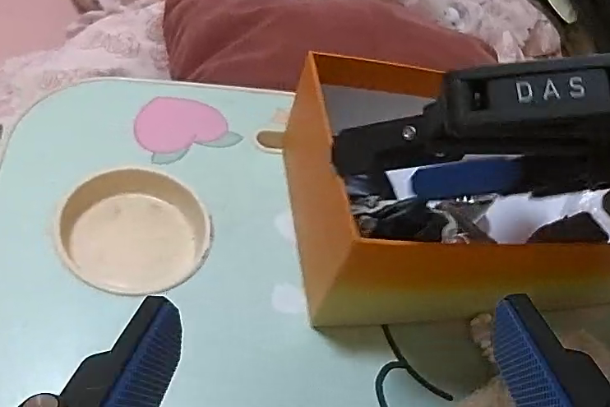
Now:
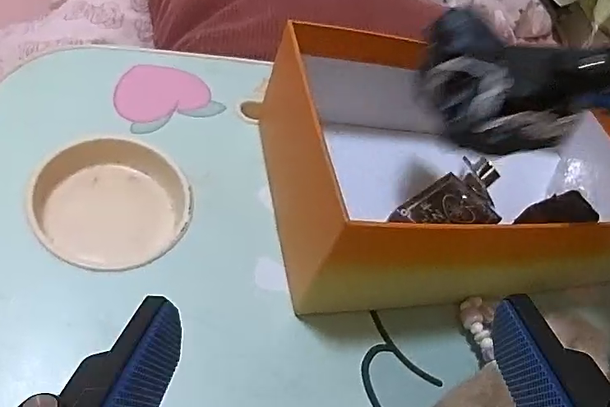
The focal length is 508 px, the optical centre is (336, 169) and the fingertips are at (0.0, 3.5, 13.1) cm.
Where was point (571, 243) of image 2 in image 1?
[581, 263]
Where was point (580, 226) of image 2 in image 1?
[590, 246]
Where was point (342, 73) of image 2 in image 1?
[361, 101]
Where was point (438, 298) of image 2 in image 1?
[449, 314]
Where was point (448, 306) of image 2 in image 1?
[459, 322]
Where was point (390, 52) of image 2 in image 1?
[411, 81]
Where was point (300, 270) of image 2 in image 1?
[315, 288]
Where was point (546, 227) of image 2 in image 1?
[556, 246]
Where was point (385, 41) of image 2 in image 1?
[406, 71]
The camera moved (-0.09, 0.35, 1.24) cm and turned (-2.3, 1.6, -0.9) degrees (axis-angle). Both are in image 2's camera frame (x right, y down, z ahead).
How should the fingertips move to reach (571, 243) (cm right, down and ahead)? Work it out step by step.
Match in image 1: (581, 263)
Lens distortion: too large to triangulate
Estimated depth ≈ 22.0 cm
Right of the camera ≈ 11.1 cm
Down from the camera ≈ 3.5 cm
From the fingertips = (right, down, depth) - fingertips = (11.1, 3.5, 22.0) - (0.0, 3.5, 13.1) = (11.1, 0.0, 8.9) cm
Between the fingers? no
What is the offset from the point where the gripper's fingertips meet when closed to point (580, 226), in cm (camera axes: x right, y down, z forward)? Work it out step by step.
Match in image 1: (590, 246)
Lens distortion: too large to triangulate
Estimated depth ≈ 20.8 cm
Right of the camera ≈ 10.9 cm
Down from the camera ≈ 2.6 cm
From the fingertips = (right, down, depth) - fingertips = (10.9, 2.6, 20.8) - (0.0, 3.5, 13.1) = (10.9, -0.9, 7.7) cm
Between the fingers? no
